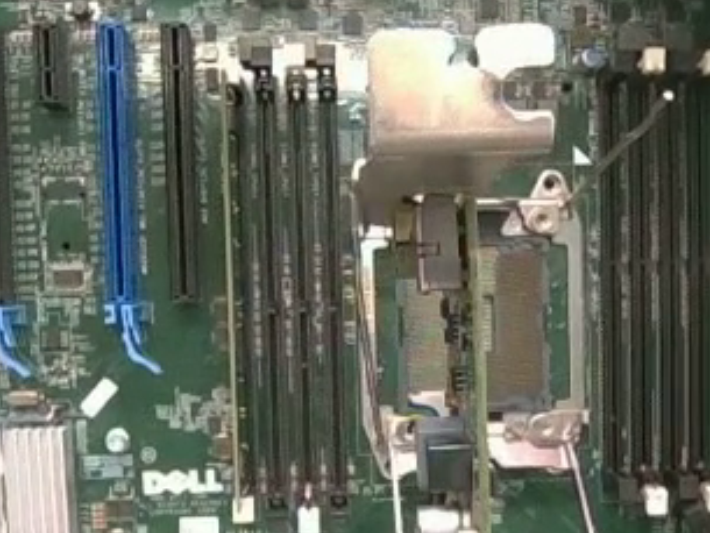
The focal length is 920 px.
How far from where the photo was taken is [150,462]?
30.5cm

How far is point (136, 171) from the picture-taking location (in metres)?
0.31

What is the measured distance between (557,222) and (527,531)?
0.11 metres

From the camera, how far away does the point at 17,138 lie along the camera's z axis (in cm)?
31.0

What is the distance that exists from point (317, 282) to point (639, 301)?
0.11m

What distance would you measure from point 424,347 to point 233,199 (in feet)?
0.26

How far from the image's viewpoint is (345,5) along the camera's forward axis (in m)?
0.31

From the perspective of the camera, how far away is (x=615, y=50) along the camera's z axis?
1.004 ft

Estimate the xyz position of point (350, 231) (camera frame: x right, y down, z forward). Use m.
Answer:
(-0.001, -0.011, 0.309)

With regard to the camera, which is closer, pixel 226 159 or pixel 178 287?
pixel 226 159

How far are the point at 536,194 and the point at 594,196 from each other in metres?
0.02

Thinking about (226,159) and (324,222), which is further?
(324,222)

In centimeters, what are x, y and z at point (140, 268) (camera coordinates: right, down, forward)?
(-7.1, 0.1, 30.7)

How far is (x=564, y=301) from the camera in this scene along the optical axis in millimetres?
310

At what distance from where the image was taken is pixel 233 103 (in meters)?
0.30

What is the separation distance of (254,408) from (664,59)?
0.575ft

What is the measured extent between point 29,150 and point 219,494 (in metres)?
0.13

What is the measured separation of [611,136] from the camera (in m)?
0.31

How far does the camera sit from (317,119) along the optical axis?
309mm

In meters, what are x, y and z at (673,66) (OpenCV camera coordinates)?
(0.104, -0.065, 0.302)

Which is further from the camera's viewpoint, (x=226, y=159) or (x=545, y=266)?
(x=545, y=266)
